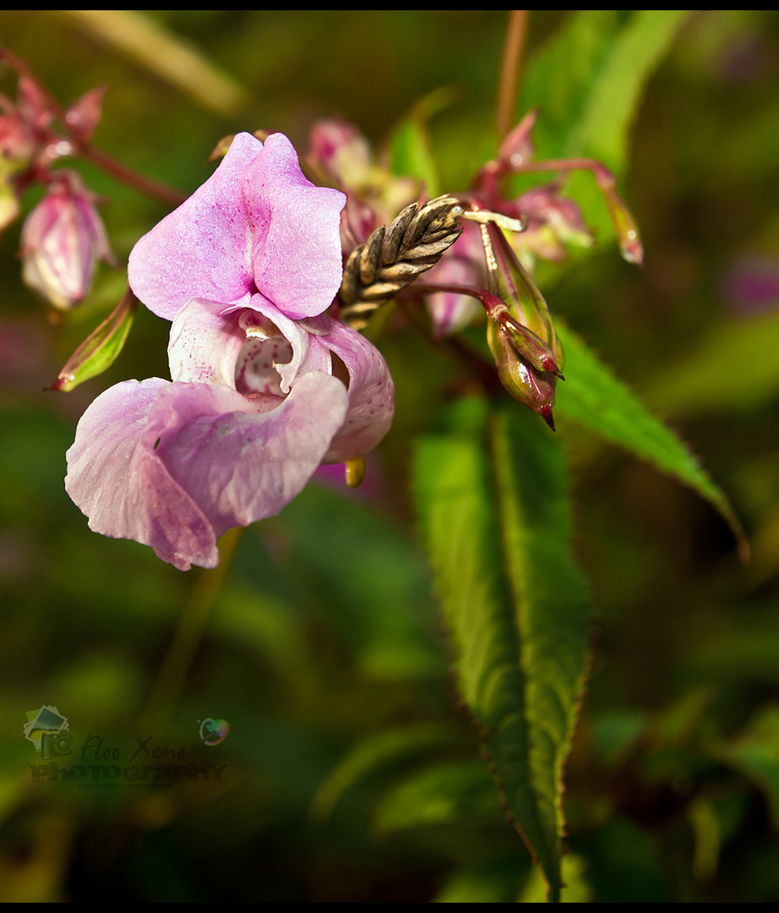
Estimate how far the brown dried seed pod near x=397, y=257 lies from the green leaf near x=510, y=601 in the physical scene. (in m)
Approximately 0.05 m
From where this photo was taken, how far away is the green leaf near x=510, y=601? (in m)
Approximately 0.13 m
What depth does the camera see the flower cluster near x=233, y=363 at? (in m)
Approximately 0.11 m
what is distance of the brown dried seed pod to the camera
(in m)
Approximately 0.10 m
